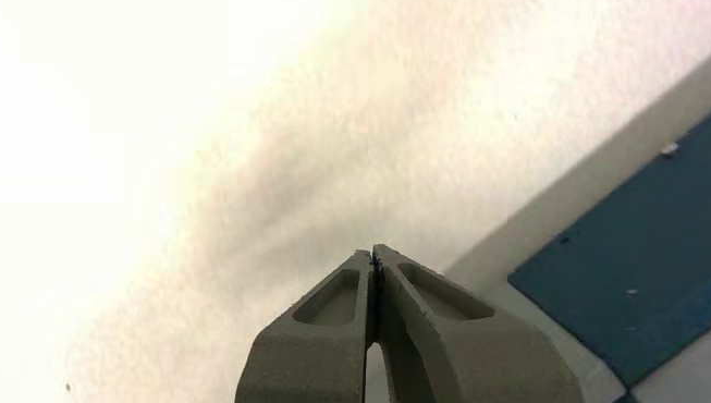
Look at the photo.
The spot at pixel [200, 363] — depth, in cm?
19.7cm
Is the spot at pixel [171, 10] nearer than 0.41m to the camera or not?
yes
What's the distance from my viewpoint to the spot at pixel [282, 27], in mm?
184mm
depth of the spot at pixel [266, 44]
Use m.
0.185m
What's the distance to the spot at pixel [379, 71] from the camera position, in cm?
18.5cm
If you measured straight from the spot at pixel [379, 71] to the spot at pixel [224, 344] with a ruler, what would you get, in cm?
12.9cm
